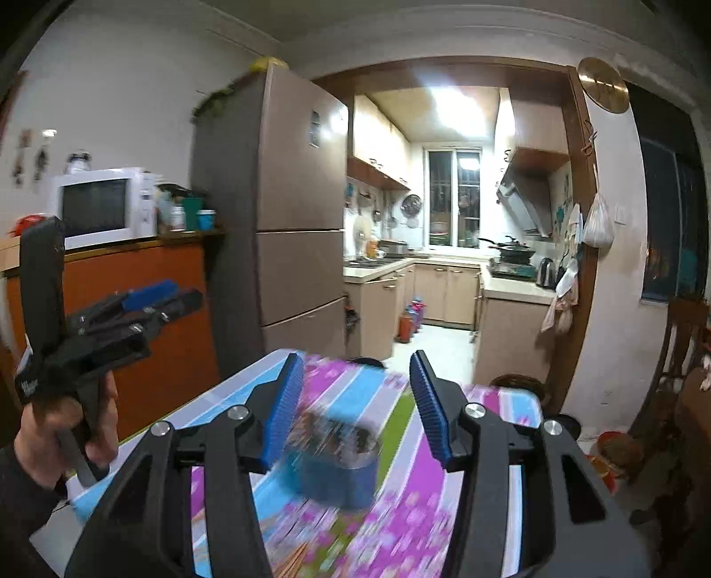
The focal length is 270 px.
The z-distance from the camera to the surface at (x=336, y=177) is 4.0 ft.
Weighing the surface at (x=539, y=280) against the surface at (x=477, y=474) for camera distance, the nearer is the surface at (x=477, y=474).
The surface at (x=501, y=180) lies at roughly 7.0 ft from the camera.
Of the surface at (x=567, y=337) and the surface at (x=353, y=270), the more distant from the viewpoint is the surface at (x=353, y=270).
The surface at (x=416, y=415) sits 1.8 ft from the camera.
